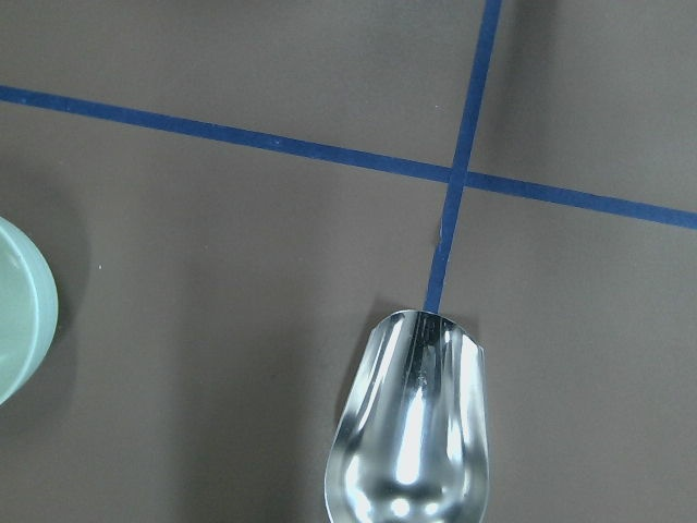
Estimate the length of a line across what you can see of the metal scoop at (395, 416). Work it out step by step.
Real span ≈ 9.1 cm
Edge pixels: (341, 416), (486, 416)
Span in the image = 486 - 341 = 145 px
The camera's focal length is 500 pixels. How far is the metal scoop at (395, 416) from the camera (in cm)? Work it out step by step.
Depth = focal length * real span / span in the image = 500 * 9.1 / 145 = 31.4 cm
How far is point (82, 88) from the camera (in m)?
0.328
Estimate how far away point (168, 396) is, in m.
0.337
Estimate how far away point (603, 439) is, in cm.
32.8
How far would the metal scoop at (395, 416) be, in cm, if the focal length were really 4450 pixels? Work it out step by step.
Depth = focal length * real span / span in the image = 4450 * 9.1 / 145 = 279.3 cm
